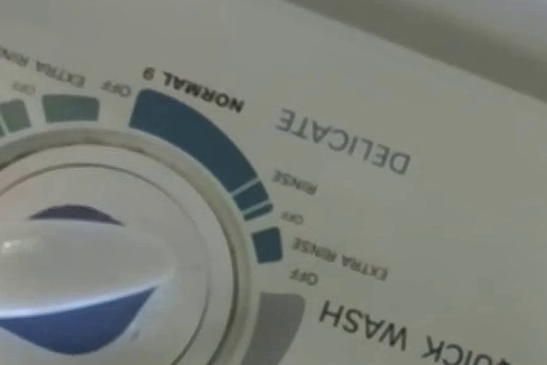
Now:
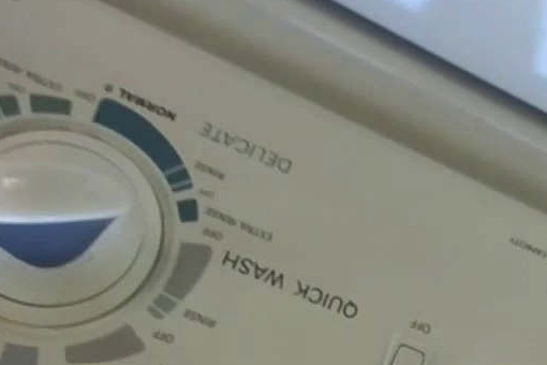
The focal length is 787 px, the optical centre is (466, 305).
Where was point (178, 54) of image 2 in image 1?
[240, 10]
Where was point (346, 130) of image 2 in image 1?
[485, 99]
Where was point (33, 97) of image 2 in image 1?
[47, 99]
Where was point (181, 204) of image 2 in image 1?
[258, 237]
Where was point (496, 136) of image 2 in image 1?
out of view
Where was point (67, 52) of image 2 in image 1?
[86, 26]
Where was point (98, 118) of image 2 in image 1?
[136, 121]
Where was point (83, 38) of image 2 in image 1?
[107, 2]
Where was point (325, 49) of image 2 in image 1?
out of view
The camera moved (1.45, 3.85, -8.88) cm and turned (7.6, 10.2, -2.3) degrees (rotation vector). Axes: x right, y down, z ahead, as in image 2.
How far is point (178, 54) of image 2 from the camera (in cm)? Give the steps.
Match in image 1: (240, 10)
Lens distortion: small
With the camera's turn undone = (240, 10) rotated by (-7.6, -10.2, 2.3) degrees = (102, 97)
Shift in x = 102 - 178 = -76 px
Pixels from centre = 102 - 466 = -364 px
Depth = (focal length * move right - pixels from centre * move ahead) / shift = (787 * 1.45 - (-364) * (-8.88)) / (-76) = (1141.15 - 3232.32) / (-76) = -2091.17 / (-76) = 27.5 cm
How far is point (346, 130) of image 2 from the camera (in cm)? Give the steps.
Match in image 1: (485, 99)
Lens distortion: small
With the camera's turn undone = (485, 99) rotated by (-7.6, -10.2, 2.3) degrees = (351, 204)
Shift in y = 204 - 130 = 74 px
Pixels from centre = 204 - 305 = -101 px
Depth = (focal length * move down - pixels from centre * move ahead) / shift = (787 * 3.85 - (-101) * (-8.88)) / 74 = (3029.95 - 896.88) / 74 = 2133.07 / 74 = 28.8 cm
